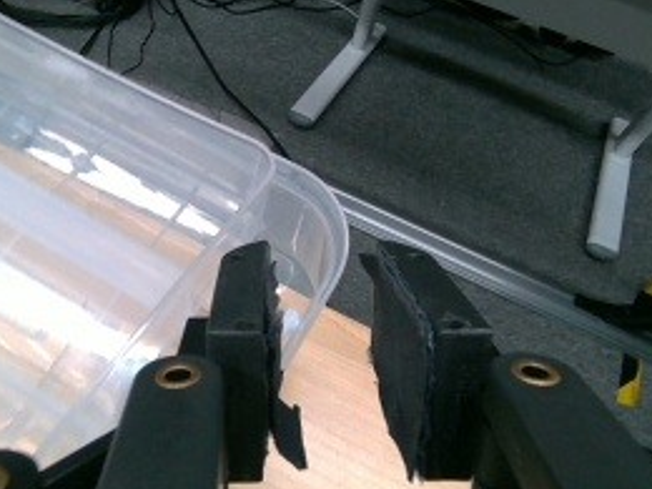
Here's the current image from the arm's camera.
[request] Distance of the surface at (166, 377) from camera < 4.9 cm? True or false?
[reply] False
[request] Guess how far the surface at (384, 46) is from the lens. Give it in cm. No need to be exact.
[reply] That's 162 cm.
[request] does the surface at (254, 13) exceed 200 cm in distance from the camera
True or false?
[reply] False
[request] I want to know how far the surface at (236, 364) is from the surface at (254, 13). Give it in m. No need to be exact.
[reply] Close to 1.68 m.
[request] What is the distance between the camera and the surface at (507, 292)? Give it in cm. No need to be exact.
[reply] Depth: 121 cm.
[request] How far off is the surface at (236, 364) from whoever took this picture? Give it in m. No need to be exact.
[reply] Around 0.07 m.
